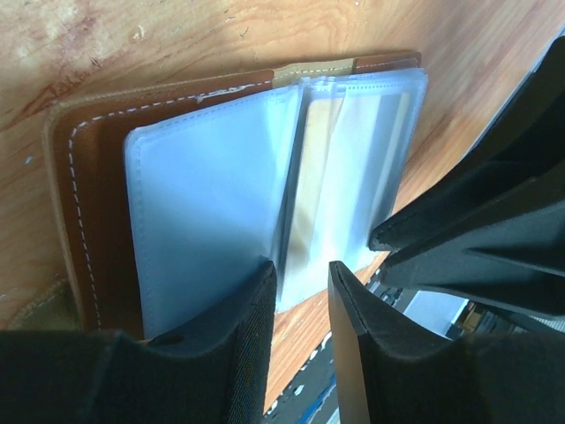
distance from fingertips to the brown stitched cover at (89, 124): 9.2 centimeters
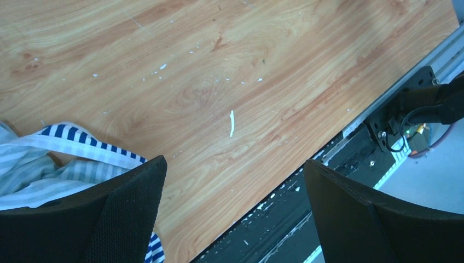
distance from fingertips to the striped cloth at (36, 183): 16.6 centimeters
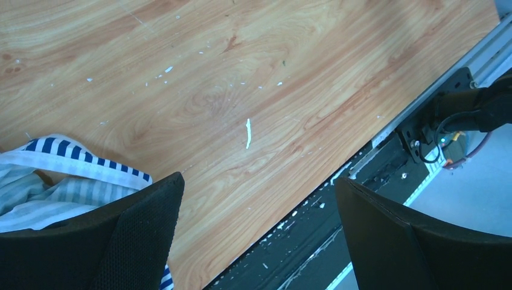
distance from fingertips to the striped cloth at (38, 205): 16.7 centimeters
